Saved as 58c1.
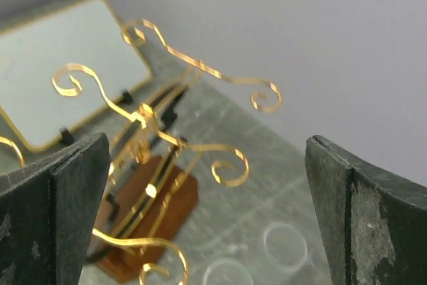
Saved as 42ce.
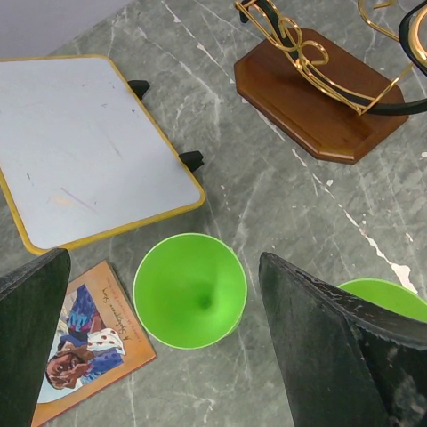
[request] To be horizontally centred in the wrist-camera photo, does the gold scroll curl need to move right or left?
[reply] left
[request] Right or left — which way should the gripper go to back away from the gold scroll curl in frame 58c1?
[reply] right
